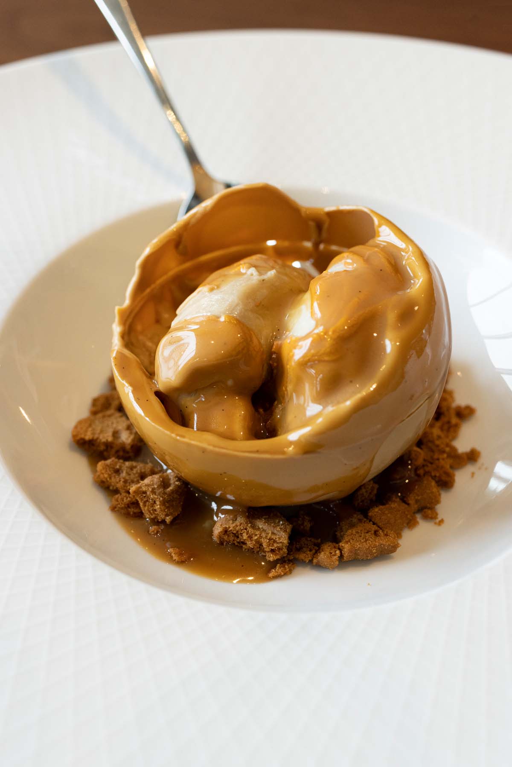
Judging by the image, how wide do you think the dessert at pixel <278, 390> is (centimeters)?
8.6 centimeters.
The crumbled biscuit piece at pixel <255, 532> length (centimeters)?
1.7 centimeters.
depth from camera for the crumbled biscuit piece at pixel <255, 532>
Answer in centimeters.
23.5 centimeters.
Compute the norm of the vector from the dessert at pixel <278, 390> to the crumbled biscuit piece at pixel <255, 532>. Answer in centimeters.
3.3 centimeters.
